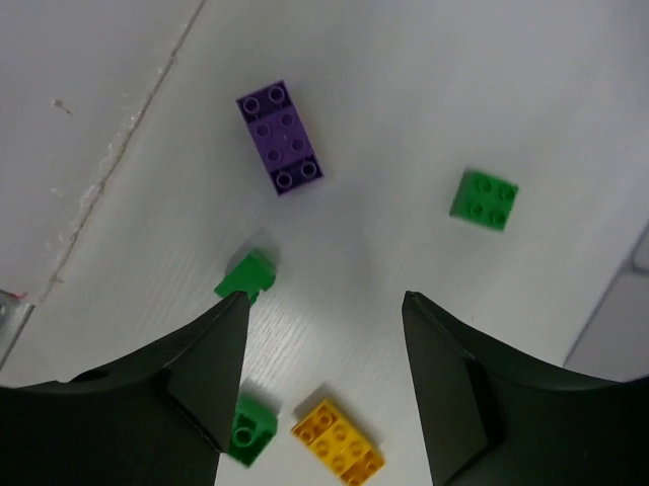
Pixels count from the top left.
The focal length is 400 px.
### Fill the blank with left or right so the sentence is correct for the camera view: 'The gripper is not to the ___ of the green lego @ (485, 196).'
Right

### To list the purple lego @ (271, 116) after the green lego @ (485, 196) when naming things across the image from one edge to the other, which edge, right or left, do you begin at?
Right

